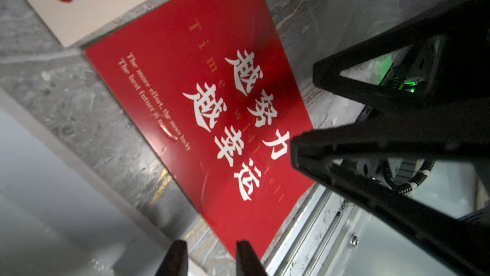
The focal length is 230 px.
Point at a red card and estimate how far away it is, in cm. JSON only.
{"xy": [195, 70], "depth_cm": 11.0}
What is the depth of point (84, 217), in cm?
8.9
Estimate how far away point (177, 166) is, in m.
0.109
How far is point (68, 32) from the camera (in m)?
0.081
